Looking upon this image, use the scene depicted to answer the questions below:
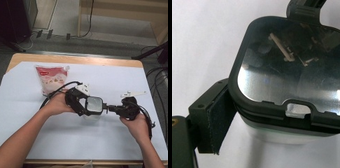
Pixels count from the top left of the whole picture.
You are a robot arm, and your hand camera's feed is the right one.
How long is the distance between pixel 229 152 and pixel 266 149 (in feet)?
0.119

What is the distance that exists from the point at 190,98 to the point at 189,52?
0.207 feet

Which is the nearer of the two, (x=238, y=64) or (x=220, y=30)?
(x=238, y=64)

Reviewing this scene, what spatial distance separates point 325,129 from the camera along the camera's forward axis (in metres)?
0.071

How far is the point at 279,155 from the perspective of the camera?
14.7 cm

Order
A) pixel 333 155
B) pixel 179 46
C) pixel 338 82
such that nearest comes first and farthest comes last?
pixel 338 82
pixel 333 155
pixel 179 46

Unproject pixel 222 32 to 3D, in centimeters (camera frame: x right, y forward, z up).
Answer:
(-4.5, 21.8, 7.1)

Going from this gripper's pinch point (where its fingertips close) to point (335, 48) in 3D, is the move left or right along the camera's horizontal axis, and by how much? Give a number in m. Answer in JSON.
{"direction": "right", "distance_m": 0.019}

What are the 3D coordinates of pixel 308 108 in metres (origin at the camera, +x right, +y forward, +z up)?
(0.025, 0.070, -0.012)

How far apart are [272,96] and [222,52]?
14.7 centimetres

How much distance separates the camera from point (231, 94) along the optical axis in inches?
3.01

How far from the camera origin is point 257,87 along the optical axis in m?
0.076

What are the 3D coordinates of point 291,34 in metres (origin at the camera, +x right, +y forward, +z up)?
(0.021, 0.089, 0.030)

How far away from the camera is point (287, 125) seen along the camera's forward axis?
0.073m

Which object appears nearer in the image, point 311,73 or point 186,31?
point 311,73

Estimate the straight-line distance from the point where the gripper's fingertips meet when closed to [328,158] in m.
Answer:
0.092

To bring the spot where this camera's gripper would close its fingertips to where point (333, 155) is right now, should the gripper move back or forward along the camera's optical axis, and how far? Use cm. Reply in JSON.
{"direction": "forward", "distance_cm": 3.5}

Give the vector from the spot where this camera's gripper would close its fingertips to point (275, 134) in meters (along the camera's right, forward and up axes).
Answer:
(-0.013, 0.005, -0.036)

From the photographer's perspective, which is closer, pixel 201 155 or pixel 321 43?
pixel 321 43

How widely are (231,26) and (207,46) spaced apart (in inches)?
1.82

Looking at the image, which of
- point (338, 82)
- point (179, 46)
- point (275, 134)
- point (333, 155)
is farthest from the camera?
point (179, 46)

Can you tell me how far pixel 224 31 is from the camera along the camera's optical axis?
21.8cm

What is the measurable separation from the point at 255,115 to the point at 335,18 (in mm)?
230

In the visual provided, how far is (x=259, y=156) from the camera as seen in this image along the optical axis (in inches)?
5.82

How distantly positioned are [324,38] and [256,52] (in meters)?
0.042

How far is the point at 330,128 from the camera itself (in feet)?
0.234

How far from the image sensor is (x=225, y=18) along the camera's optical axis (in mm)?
229
